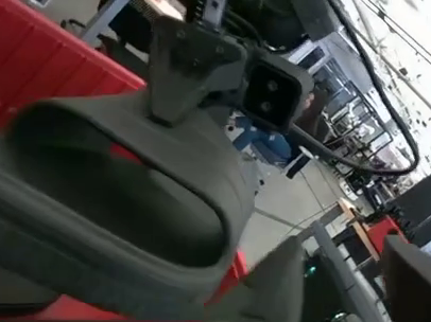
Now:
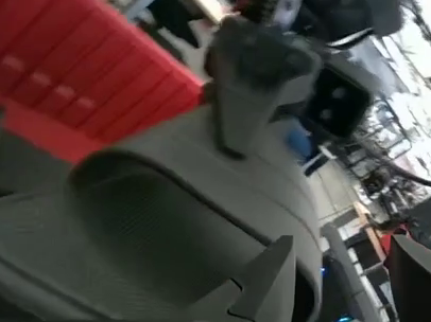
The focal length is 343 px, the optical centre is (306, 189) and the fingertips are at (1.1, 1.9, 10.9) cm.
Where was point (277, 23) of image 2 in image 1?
[208, 22]
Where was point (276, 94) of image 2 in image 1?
[205, 79]
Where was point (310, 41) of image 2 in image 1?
[242, 40]
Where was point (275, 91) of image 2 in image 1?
[205, 77]
